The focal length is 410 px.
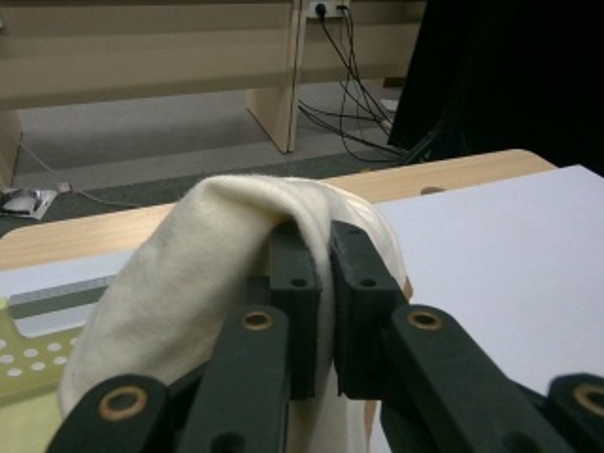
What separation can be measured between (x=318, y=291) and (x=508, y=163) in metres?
0.698

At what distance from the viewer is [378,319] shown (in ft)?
0.255

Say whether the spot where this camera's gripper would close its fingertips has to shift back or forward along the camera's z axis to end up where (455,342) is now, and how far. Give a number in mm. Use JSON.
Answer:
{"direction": "back", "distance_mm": 48}

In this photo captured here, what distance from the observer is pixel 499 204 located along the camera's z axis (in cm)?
54.7

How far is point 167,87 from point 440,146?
1.099m

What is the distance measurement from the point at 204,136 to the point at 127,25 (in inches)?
28.24

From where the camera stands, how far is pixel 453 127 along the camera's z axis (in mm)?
1539

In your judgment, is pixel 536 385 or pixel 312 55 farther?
pixel 312 55

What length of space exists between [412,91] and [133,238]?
139.6 cm

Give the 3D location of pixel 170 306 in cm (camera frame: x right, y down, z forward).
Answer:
(-3.4, 2.1, 10.5)

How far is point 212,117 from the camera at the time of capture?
89.11 inches

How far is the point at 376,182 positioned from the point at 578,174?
0.306 m

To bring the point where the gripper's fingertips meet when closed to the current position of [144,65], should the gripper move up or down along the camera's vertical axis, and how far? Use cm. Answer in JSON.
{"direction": "up", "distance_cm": 62.0}

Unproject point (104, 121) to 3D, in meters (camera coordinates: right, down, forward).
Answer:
(-1.051, -0.558, 2.122)

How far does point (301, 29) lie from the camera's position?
1637mm

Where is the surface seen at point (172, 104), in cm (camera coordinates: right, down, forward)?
(-75.8, -71.2, 235.6)

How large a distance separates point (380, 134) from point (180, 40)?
108.3 centimetres

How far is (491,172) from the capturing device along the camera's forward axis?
654 mm

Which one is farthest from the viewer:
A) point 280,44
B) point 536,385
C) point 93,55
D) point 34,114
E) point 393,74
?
point 34,114

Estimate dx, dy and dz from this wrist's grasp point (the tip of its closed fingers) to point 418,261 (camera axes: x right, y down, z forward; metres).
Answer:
(0.120, 0.030, 0.333)

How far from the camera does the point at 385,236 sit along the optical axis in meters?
0.145

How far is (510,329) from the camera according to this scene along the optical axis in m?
0.385

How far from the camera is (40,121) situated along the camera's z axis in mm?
2074

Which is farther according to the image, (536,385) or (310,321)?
(536,385)

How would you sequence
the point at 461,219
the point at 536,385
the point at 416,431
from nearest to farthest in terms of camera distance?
the point at 416,431 < the point at 536,385 < the point at 461,219

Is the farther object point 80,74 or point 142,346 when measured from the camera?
point 80,74

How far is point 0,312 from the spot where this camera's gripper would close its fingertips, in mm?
244
